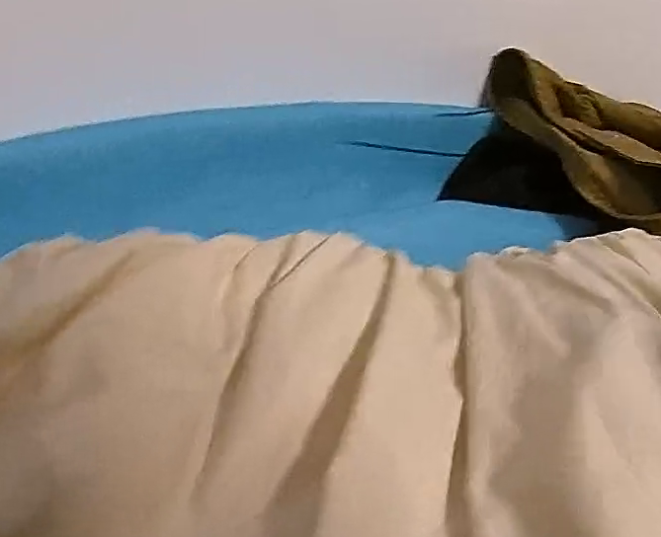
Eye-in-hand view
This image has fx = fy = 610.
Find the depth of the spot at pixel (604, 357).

The spot at pixel (604, 357) appears at a camera distance of 183 mm.

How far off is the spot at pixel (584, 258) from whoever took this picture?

Relative to the camera, the spot at pixel (584, 258) sits at a depth of 248 mm.

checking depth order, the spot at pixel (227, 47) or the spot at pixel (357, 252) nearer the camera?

In the comparison between the spot at pixel (227, 47) and the spot at pixel (357, 252), the closer to the camera is the spot at pixel (357, 252).

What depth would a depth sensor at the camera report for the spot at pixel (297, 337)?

From the lens, the spot at pixel (297, 337) is about 176 mm away.

